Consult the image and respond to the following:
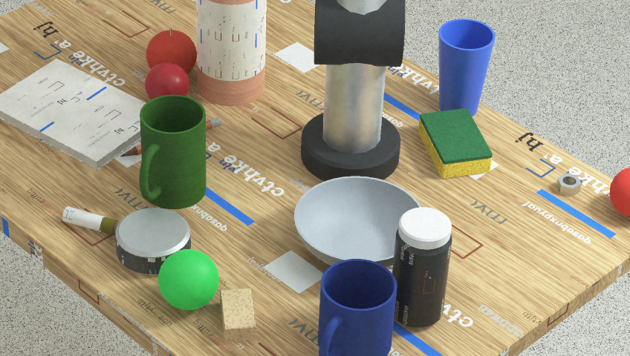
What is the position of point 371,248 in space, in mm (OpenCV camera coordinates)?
(65, 82, 1812)

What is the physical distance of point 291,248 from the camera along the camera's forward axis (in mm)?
1814

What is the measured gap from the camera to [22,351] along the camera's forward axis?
8.438 ft

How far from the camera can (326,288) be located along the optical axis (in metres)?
1.672

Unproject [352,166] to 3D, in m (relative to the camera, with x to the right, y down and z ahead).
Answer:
(0.045, -0.014, 1.882)

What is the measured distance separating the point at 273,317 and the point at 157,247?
6.02 inches

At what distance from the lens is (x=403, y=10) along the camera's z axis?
5.845 feet

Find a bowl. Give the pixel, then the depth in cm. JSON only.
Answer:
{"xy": [352, 219], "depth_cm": 184.8}

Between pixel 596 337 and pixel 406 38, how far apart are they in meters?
0.926

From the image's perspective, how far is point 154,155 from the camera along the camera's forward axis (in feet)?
5.954

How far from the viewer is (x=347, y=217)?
184.8 centimetres

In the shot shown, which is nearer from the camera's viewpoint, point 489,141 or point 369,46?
point 369,46

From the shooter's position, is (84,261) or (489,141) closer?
(84,261)

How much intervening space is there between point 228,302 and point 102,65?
506mm

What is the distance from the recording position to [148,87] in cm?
198.9

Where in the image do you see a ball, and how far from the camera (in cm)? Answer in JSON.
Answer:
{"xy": [188, 279], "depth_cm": 168.4}

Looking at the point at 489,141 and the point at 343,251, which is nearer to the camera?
the point at 343,251

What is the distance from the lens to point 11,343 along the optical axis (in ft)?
8.487

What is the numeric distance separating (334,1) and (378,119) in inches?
6.96
